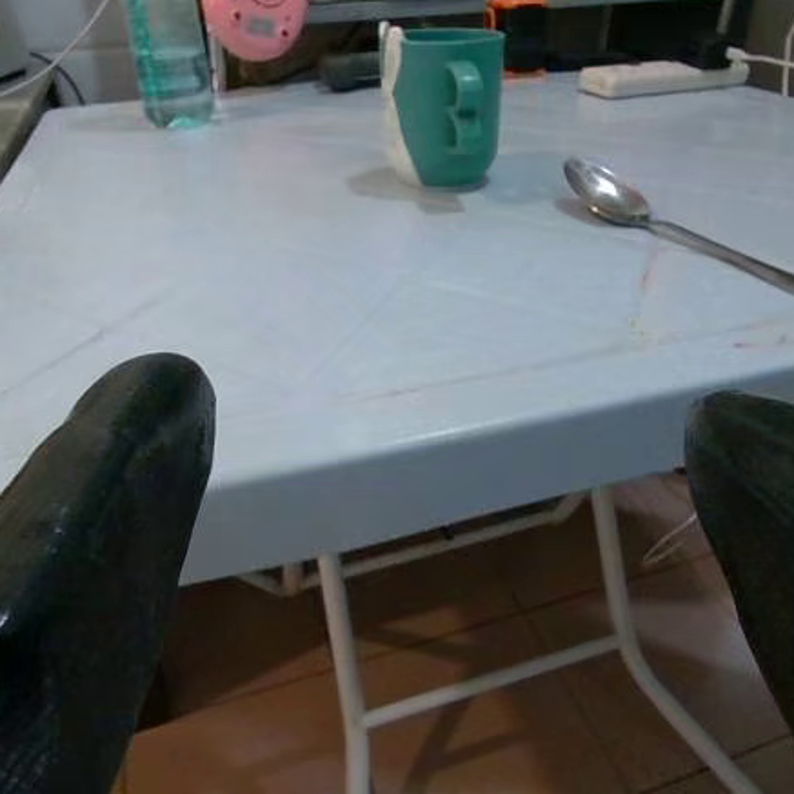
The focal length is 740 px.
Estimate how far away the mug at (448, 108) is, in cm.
46.5
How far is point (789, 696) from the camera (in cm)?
7.7
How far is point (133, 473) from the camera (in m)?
0.073
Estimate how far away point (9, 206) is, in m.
0.513
